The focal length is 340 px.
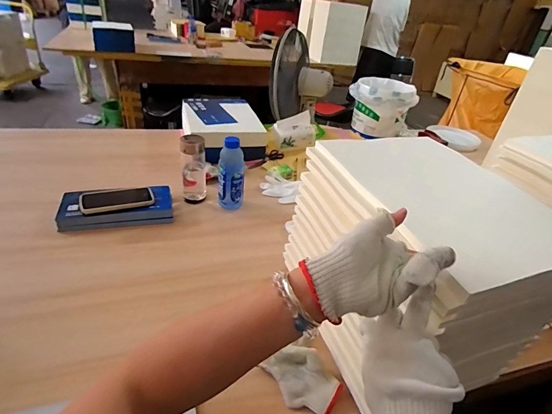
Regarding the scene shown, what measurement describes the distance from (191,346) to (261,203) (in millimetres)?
710

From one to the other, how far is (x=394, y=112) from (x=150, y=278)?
3.593 feet

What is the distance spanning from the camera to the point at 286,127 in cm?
123.2

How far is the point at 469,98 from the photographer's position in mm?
2181

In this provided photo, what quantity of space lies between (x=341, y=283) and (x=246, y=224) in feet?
1.998

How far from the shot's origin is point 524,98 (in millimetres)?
1199

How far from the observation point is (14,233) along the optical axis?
79.1 cm

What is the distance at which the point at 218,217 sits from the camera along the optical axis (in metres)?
0.917

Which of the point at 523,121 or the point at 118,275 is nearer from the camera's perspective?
the point at 118,275

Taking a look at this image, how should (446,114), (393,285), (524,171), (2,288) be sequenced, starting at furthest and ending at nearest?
(446,114) → (524,171) → (2,288) → (393,285)

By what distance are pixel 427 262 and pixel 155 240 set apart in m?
0.669

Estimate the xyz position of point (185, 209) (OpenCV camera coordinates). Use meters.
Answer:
(-0.244, 0.007, 0.927)

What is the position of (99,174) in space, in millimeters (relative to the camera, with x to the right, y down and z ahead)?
(-542, -99, 1057)

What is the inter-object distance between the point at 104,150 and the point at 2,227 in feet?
1.353

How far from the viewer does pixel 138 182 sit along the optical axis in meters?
1.069

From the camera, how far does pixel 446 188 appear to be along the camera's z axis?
1.733 feet

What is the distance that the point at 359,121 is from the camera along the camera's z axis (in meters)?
1.408

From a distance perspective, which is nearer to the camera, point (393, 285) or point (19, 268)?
point (393, 285)

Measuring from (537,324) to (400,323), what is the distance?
0.296 m

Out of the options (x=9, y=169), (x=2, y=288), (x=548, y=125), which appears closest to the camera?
(x=2, y=288)

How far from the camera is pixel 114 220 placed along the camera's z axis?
83.0 cm

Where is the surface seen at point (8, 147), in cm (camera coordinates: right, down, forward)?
(-79.7, -17.7, 103.5)

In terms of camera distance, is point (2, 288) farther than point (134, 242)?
No
